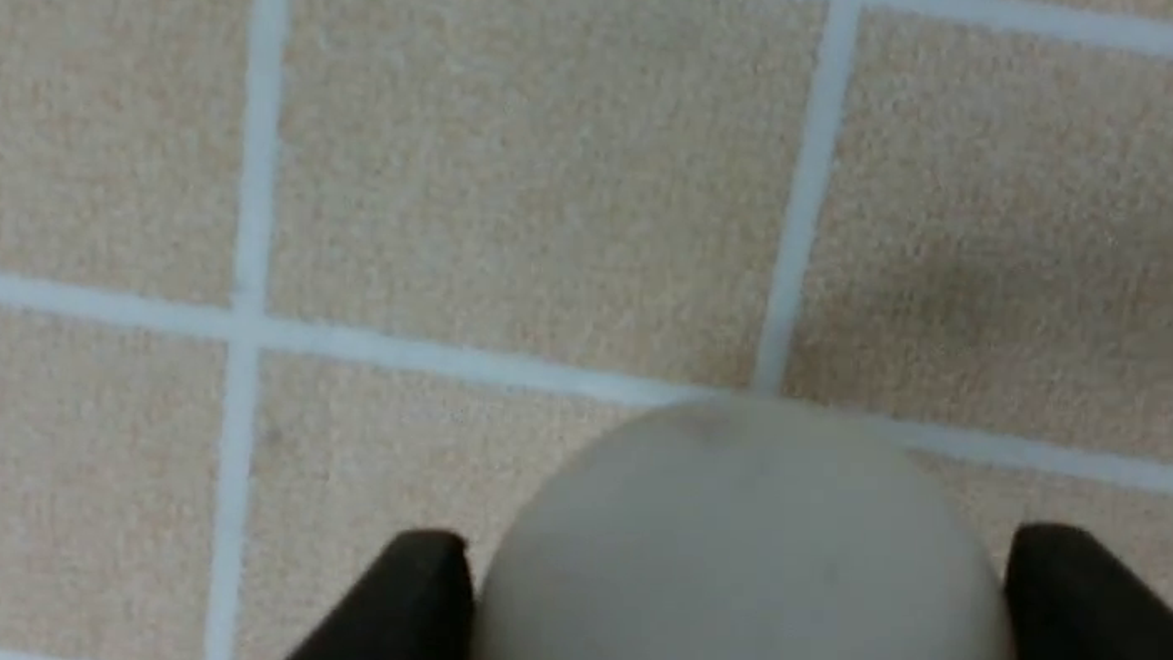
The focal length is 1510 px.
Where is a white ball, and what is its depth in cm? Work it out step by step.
Location: (742, 642)
Endpoints: (478, 611), (1005, 611)
Size in the image = 1005 − 478 = 527 px
Physical size ≈ 3.8 cm
Depth = focal length × physical size / size in the image = 1510 × 3.8 / 527 = 10.9 cm
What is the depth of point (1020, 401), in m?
0.140
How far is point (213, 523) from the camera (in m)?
0.144
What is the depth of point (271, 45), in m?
0.129
